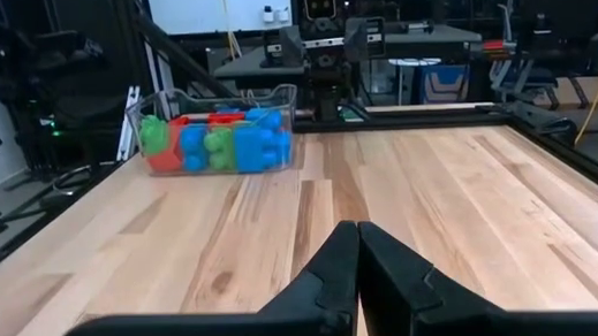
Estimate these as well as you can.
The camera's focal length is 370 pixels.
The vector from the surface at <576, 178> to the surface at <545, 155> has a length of 3.5 inches.
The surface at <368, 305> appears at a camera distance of 3.4 inches.
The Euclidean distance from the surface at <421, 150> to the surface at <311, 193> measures 9.7 inches.
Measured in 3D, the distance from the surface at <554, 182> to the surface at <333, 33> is 15.3 inches.
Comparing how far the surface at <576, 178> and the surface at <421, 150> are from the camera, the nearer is the surface at <576, 178>.
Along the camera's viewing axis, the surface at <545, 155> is 23.2 inches out.
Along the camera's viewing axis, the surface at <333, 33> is 22.4 inches out.
